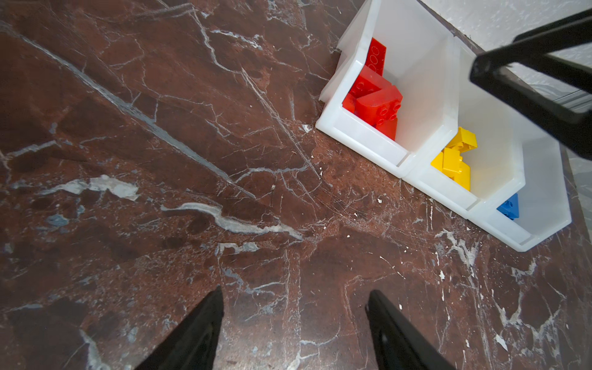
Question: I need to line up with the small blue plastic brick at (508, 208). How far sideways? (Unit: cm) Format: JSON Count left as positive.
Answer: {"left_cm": -31.9}

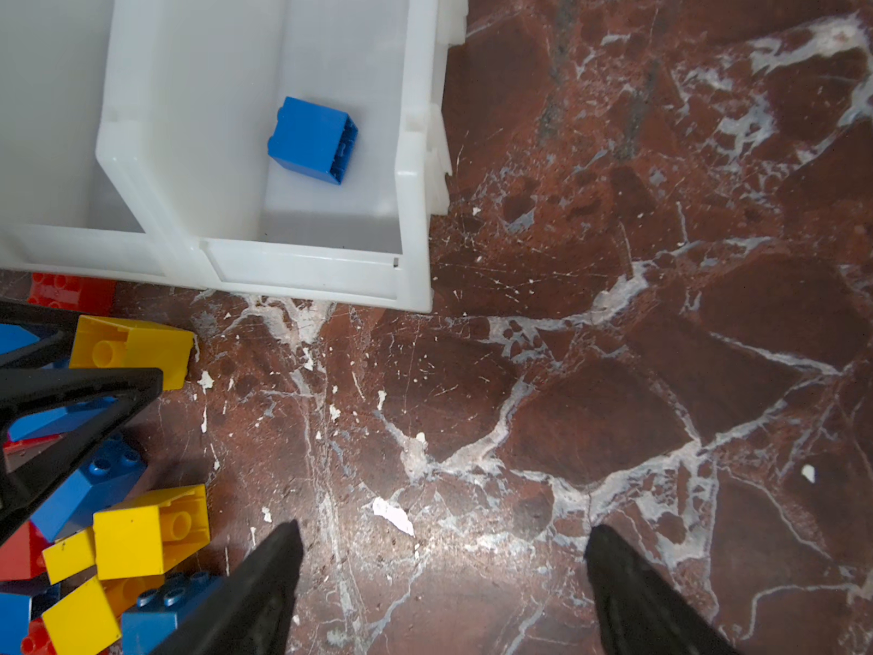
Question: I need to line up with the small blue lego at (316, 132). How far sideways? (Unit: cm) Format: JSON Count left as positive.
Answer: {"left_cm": 6.2}

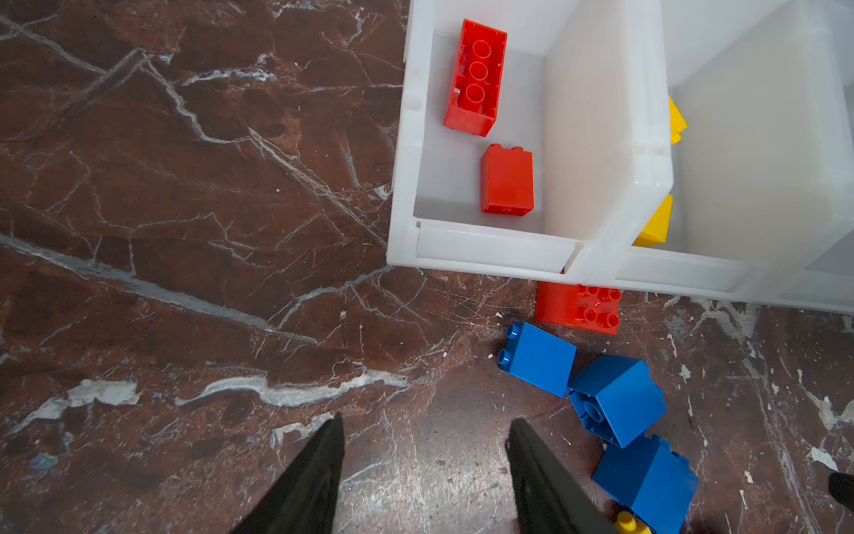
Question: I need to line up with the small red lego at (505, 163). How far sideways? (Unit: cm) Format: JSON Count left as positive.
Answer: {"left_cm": -5.6}

